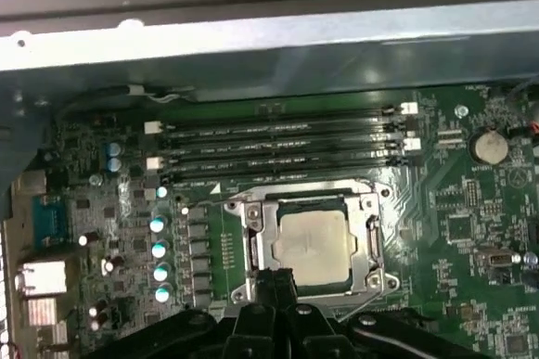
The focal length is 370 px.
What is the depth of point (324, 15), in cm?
7.6
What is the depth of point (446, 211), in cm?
22.6
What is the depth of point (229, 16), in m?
0.076
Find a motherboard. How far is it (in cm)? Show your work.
Position in the image: (393, 197)
Edges: (58, 221), (537, 221)
Size in the image = 537 - 58 = 479 px
True size ≈ 29.4 cm
Distance = focal length * true size / size in the image = 370 * 29.4 / 479 = 22.7 cm
